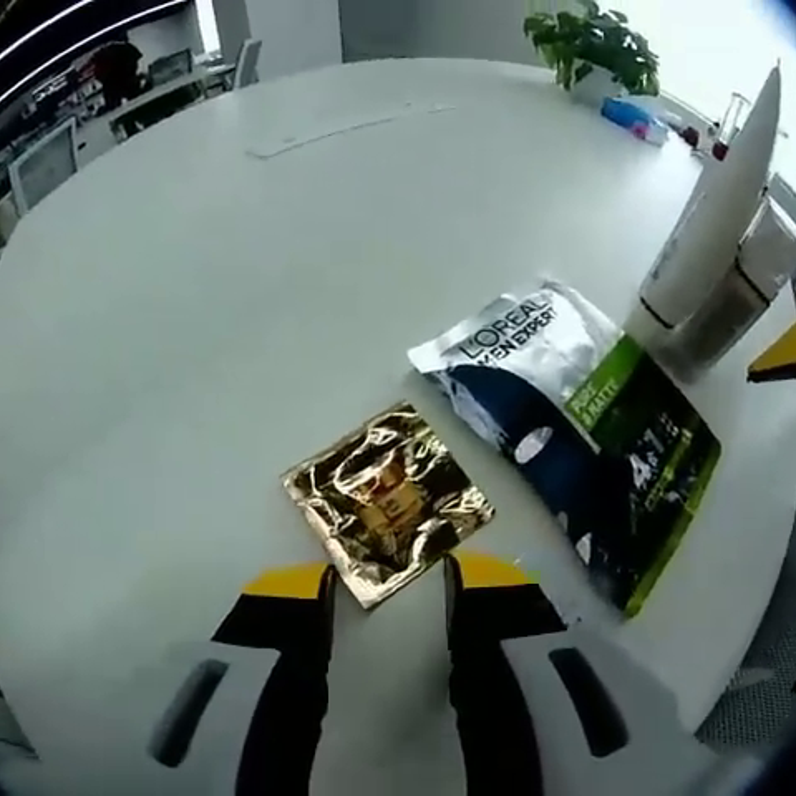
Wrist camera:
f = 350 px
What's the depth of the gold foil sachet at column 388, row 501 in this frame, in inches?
roughly 5 in
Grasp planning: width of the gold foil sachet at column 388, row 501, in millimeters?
roughly 62 mm
